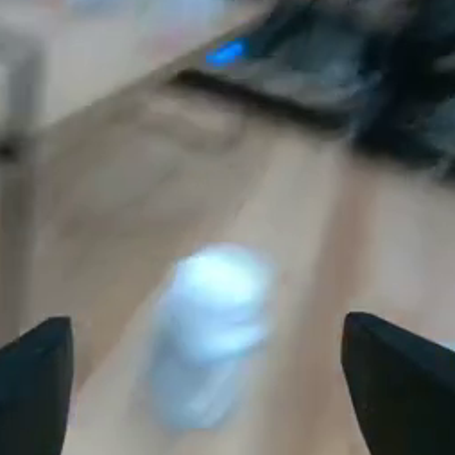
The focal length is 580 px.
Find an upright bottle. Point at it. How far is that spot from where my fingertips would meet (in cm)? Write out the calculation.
Where the fingertips would meet: at (207, 342), depth ≈ 11.0 cm
Upright bottle: at (201, 334), depth ≈ 27.0 cm
Ahead = object depth - fingertip depth = 27.0 - 11.0 = 16.0 cm
Right of the fingertips ≈ 1.2 cm
Down from the fingertips ≈ 2.4 cm
Distance = sqrt(ahead^2 + right^2 + down^2) = sqrt(16.0^2 + 1.2^2 + 2.4^2) = 16.2 cm
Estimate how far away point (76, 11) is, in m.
0.375
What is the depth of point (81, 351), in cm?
33.2
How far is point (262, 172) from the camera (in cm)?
58.1
